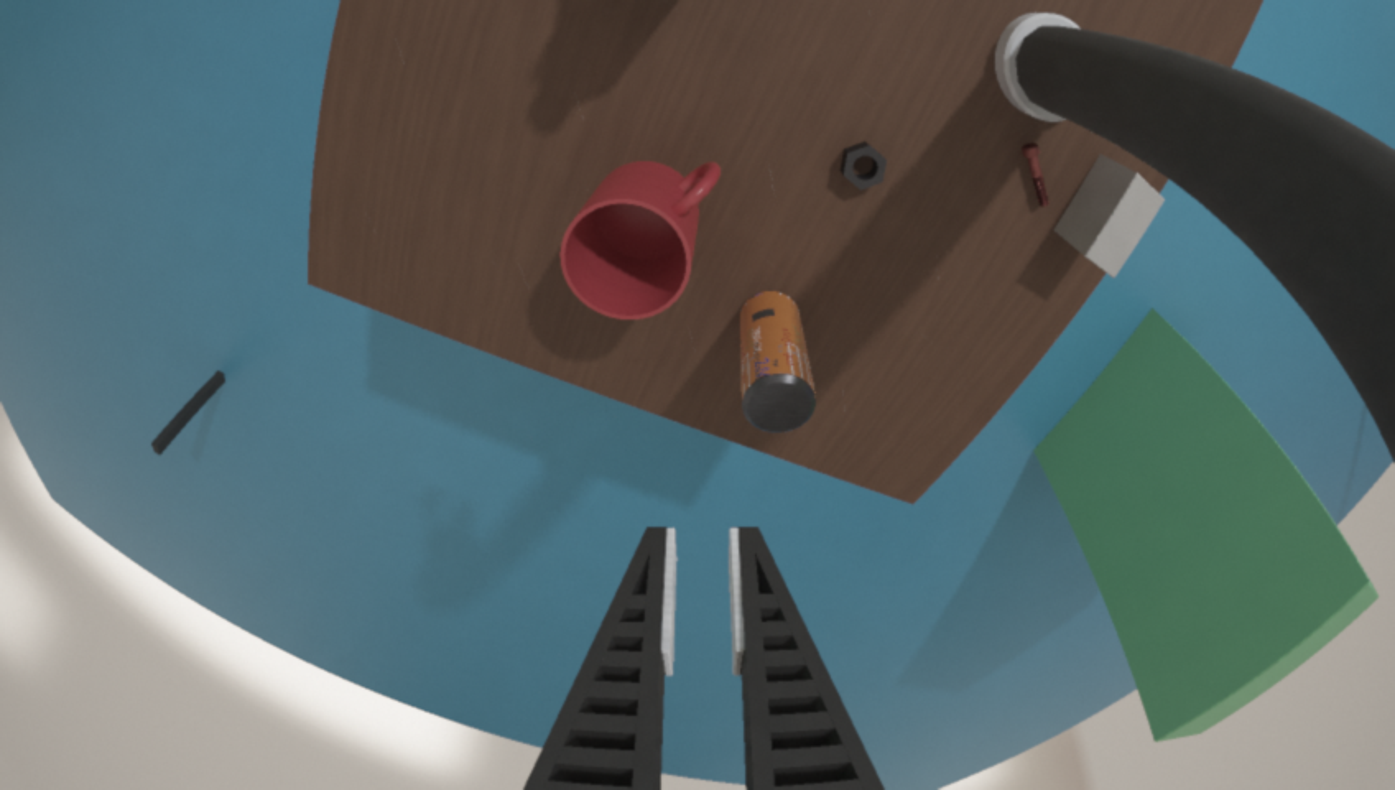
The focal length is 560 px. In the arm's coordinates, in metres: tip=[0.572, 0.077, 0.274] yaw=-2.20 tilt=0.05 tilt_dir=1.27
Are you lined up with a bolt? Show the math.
Bolt: pixel (1037, 173)
Going straight down, the gripper lands at: (723, 162)
Error right in the image ≈ 0.264 m
Error up in the image ≈ 0.018 m
Image right, in the arm's axes = (cos(yaw), sin(yaw)) = (cos(-2.20), sin(-2.20)) = (-0.589, -0.808)
Image up, in the arm's axes = (-sin(yaw), cos(yaw)) = (0.808, -0.589)
Move = error right × image right + error up × image up = 0.264 × (-0.589, -0.808) + 0.018 × (0.808, -0.589) = (-0.141, -0.224) m
Goal = tip + move = (0.572, 0.077) + (-0.141, -0.224) = (0.431, -0.147) m
Distance to move = √((-0.141)² + (-0.224)²) = 0.265 m
Lined up (within 0.02 m)? 0.265 ≥ 0.02, so no
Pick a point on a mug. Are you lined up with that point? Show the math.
Mug: pixel (635, 241)
Going straight down, the gripper lands at: (723, 162)
Error right in the image ≈ -0.073 m
Error up in the image ≈ -0.067 m
Image right, in the arm's axes = (cos(yaw), sin(yaw)) = (cos(-2.20), sin(-2.20)) = (-0.589, -0.808)
Image up, in the arm's axes = (-sin(yaw), cos(yaw)) = (0.808, -0.589)
Move = error right × image right + error up × image up = -0.073 × (-0.589, -0.808) + (-0.067) × (0.808, -0.589) = (-0.011, 0.098) m
Goal = tip + move = (0.572, 0.077) + (-0.011, 0.098) = (0.561, 0.175) m
Distance to move = √((-0.011)² + 0.098²) = 0.099 m
Lined up (within 0.02 m)? 0.099 ≥ 0.02, so no
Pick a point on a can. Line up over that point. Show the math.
Can: pixel (775, 364)
Going straight down, the gripper lands at: (723, 162)
Error right in the image ≈ 0.040 m
Error up in the image ≈ -0.112 m
Image right, in the arm's axes = (cos(yaw), sin(yaw)) = (cos(-2.20), sin(-2.20)) = (-0.589, -0.808)
Image up, in the arm's axes = (-sin(yaw), cos(yaw)) = (0.808, -0.589)
Move = error right × image right + error up × image up = 0.040 × (-0.589, -0.808) + (-0.112) × (0.808, -0.589) = (-0.114, 0.034) m
Goal = tip + move = (0.572, 0.077) + (-0.114, 0.034) = (0.458, 0.111) m
Distance to move = √((-0.114)² + 0.034²) = 0.119 m
Lined up before the move (within 0.02 m)? 0.119 ≥ 0.02, so no
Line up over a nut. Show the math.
Nut: pixel (869, 176)
Going straight down, the gripper lands at: (723, 162)
Error right in the image ≈ 0.115 m
Error up in the image ≈ -0.004 m
Image right, in the arm's axes = (cos(yaw), sin(yaw)) = (cos(-2.20), sin(-2.20)) = (-0.589, -0.808)
Image up, in the arm's axes = (-sin(yaw), cos(yaw)) = (0.808, -0.589)
Move = error right × image right + error up × image up = 0.115 × (-0.589, -0.808) + (-0.004) × (0.808, -0.589) = (-0.071, -0.091) m
Goal = tip + move = (0.572, 0.077) + (-0.071, -0.091) = (0.501, -0.014) m
Distance to move = √((-0.071)² + (-0.091)²) = 0.115 m
Lined up before the move (within 0.02 m)? 0.115 ≥ 0.02, so no
